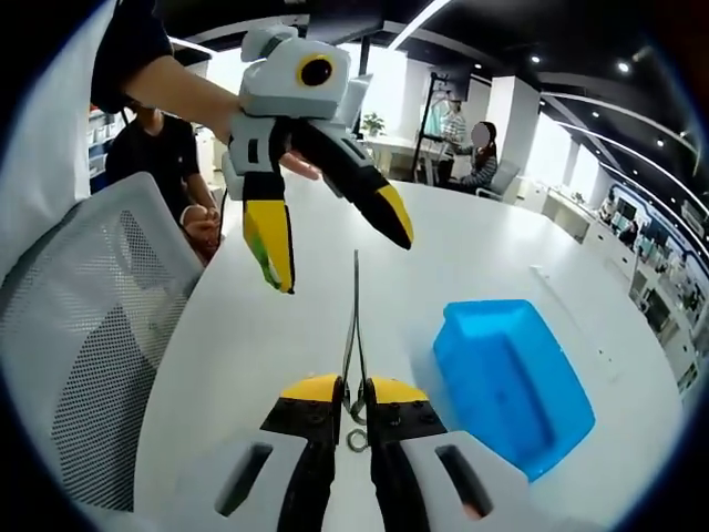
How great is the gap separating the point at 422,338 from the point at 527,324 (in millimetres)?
124

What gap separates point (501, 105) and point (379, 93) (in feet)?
6.849

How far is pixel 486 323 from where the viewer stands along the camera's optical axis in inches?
8.35

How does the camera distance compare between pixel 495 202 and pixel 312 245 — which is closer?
pixel 312 245

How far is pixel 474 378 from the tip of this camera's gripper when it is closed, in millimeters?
87

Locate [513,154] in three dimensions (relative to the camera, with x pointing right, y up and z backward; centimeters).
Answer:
(266.9, 197.4, -294.9)

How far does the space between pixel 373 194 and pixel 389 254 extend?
0.187 metres

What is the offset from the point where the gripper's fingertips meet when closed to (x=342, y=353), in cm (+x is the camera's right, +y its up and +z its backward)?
(-1.6, -1.2, -7.7)

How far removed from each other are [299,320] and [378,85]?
160.34 inches

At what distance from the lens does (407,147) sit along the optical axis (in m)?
1.862

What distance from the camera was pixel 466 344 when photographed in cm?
15.8

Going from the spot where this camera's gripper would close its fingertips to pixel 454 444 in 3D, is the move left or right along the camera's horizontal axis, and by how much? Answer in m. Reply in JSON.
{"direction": "right", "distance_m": 0.025}

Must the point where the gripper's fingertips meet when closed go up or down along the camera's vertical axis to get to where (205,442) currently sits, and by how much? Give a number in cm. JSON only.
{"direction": "down", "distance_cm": 6.5}

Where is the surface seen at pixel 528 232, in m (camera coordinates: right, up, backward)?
(0.522, 0.117, -0.561)

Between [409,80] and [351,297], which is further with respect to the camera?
[409,80]

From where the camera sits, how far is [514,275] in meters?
0.347

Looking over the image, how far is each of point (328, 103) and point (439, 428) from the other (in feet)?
0.666

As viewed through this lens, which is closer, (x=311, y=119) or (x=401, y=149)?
(x=311, y=119)

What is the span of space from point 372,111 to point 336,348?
3.320 meters

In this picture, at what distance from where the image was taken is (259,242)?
0.108m

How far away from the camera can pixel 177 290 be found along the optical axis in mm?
222

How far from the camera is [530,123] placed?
2582 millimetres

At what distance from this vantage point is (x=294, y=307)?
23.8cm

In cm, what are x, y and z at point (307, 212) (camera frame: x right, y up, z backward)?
(-9.3, 11.3, -43.3)

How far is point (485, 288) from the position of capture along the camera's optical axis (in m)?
0.307

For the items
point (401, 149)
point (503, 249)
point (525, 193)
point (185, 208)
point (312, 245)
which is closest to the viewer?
point (312, 245)

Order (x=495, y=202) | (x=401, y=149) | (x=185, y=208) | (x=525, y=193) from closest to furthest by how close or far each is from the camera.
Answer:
(x=185, y=208) → (x=495, y=202) → (x=401, y=149) → (x=525, y=193)
